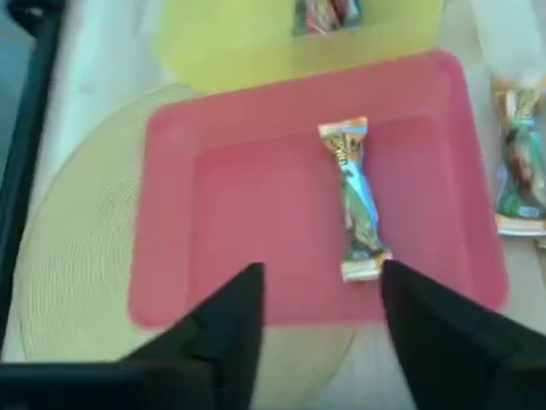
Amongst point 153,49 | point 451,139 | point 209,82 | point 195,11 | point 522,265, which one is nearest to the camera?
point 522,265

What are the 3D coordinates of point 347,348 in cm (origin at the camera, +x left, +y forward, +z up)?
(-5.6, 29.6, -10.9)

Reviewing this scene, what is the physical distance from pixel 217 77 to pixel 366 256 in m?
0.201

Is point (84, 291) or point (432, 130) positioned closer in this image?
point (432, 130)

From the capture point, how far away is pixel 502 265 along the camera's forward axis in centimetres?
22.9

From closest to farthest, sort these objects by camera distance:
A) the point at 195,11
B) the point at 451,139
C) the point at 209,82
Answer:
the point at 451,139 → the point at 209,82 → the point at 195,11

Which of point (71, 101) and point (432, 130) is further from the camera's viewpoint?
point (71, 101)

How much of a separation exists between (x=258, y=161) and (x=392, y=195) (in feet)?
0.411

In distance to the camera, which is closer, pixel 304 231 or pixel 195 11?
pixel 304 231

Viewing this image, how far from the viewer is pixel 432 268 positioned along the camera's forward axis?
29.3 centimetres

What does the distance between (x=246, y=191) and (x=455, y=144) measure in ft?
0.599

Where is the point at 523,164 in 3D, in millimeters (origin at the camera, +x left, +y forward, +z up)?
(-185, 283, 30)

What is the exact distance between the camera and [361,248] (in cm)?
29.9

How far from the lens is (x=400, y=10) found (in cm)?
32.4

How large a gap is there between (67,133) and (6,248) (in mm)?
143

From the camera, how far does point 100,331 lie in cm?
36.8

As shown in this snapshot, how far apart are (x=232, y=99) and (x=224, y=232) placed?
0.117 m

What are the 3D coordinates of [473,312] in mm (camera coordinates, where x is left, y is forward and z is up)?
(-38, 72, -20)

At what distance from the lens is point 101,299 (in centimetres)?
37.8

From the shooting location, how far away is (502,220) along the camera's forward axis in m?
0.282

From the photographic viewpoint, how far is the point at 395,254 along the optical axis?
0.305 metres

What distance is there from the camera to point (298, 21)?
1.167ft

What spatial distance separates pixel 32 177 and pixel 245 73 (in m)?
0.292
